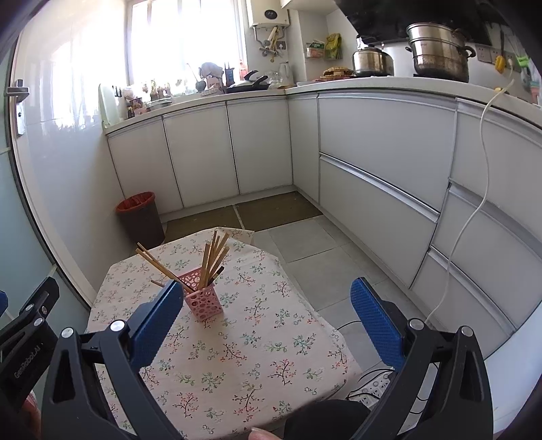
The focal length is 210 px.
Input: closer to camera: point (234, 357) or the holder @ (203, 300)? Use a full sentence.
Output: Of point (234, 357) and the holder @ (203, 300), the lower depth value goes to point (234, 357).
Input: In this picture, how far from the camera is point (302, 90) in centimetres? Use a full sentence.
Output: The z-distance from the camera to point (302, 90) is 96.3 cm.
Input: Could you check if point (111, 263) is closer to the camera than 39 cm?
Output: no
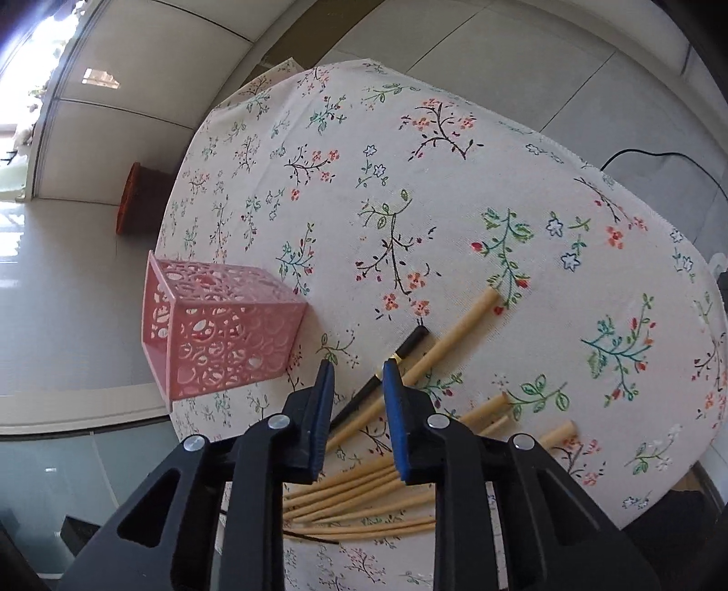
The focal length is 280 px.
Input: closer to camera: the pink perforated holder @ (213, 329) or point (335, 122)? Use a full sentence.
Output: Of the pink perforated holder @ (213, 329) and point (335, 122), the lower depth value goes to the pink perforated holder @ (213, 329).
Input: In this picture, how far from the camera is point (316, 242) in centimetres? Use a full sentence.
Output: The z-distance from the camera to point (316, 242) is 19.8 cm.
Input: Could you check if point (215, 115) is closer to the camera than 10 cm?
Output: no
